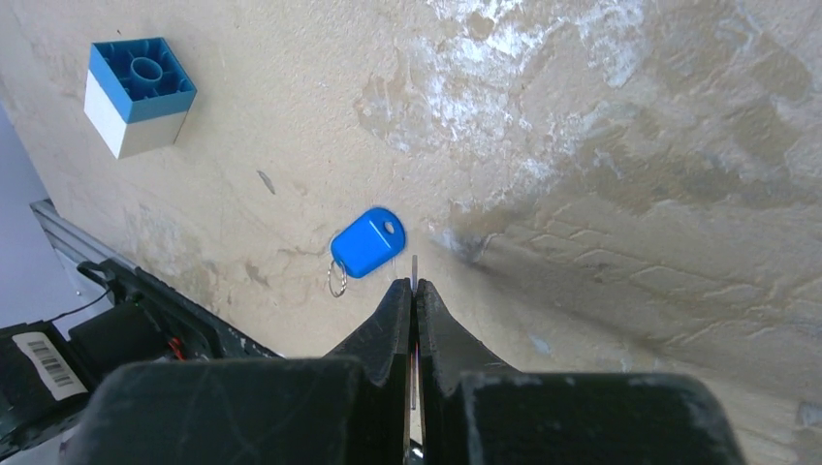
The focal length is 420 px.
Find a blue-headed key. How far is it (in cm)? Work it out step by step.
Location: (367, 242)
Edge pixels: (346, 228), (375, 269)
Size in the image = sqrt((375 - 346)**2 + (269 - 228)**2) = 50 px
Physical size ~ 2.2 cm
Distance = focal length * physical size / size in the image = 420 * 2.2 / 50 = 18.5 cm
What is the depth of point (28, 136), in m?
0.430
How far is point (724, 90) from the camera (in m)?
0.093
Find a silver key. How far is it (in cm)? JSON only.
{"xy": [414, 265], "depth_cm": 17.5}
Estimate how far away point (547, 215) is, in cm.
13.1
